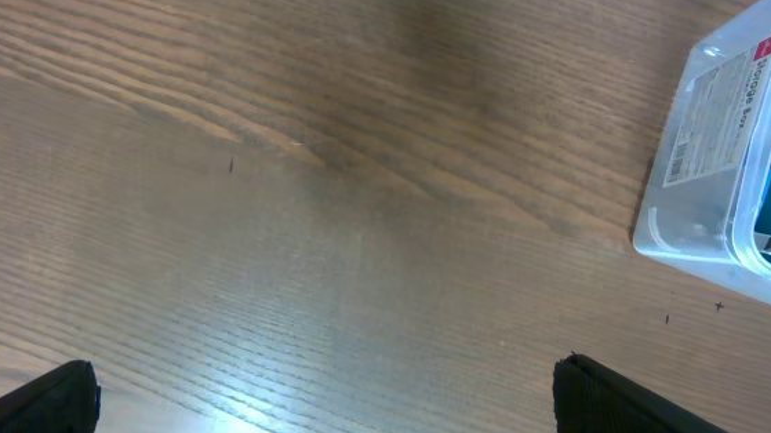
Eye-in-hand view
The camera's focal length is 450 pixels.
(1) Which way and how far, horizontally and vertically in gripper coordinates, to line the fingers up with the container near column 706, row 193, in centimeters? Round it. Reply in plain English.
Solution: To center the container near column 706, row 193 on the tool axis, the gripper moves 20 centimeters to the right and 2 centimeters down.
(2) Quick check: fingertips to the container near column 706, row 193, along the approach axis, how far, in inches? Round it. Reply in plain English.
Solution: Counting only the direction the gripper points, the container near column 706, row 193 is ahead of the jaw tips by 6 inches.
